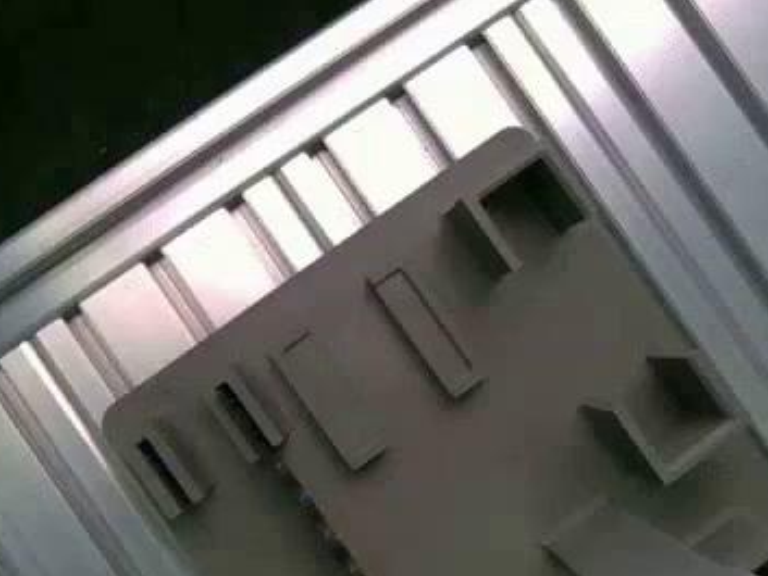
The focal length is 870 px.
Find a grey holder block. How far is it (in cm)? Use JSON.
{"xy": [662, 427], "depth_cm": 33.6}
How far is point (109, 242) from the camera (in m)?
0.352
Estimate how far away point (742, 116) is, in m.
0.354
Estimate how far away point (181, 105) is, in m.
1.131
